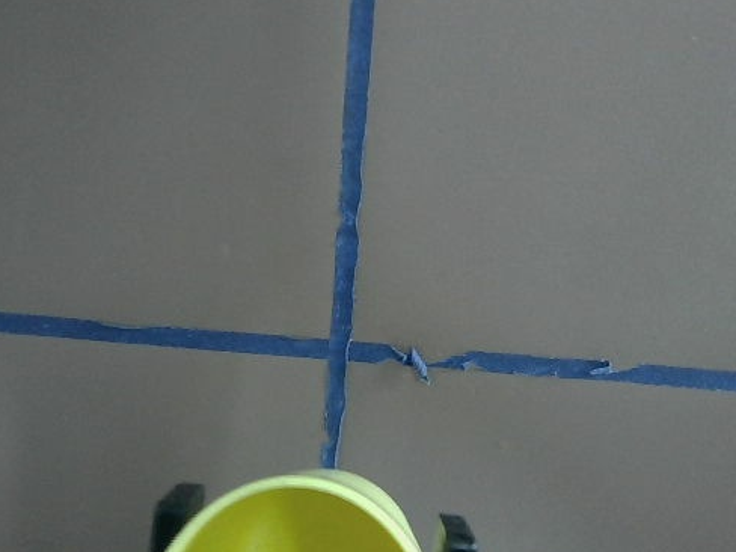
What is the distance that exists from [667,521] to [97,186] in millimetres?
312

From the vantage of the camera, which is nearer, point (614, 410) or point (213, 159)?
point (213, 159)

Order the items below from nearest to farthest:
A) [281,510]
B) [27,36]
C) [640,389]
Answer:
[281,510] < [27,36] < [640,389]

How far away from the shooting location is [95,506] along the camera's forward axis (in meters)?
0.34

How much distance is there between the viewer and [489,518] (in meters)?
0.34

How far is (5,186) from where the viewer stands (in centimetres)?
30.4

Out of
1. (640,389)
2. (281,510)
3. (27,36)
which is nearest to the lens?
(281,510)

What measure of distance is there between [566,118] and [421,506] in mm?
194

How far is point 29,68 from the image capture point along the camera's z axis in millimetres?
293

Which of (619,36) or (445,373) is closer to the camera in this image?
(619,36)

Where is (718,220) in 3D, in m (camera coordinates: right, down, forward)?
(0.155, -0.024, 0.311)

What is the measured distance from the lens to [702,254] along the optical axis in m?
0.31

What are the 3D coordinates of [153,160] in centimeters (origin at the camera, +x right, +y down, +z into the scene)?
(-9.4, -5.0, 30.2)

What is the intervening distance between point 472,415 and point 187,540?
0.610ft

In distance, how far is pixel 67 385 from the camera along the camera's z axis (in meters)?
0.33

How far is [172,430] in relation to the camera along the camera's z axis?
1.085ft

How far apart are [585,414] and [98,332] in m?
0.23

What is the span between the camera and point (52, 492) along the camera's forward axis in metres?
0.34

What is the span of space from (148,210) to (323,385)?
4.42 inches

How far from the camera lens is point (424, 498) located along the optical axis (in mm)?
340

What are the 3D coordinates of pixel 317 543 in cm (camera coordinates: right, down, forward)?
(-1.5, 8.1, 21.1)

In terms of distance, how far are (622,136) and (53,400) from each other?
0.28 meters

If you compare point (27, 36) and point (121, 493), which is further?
point (121, 493)
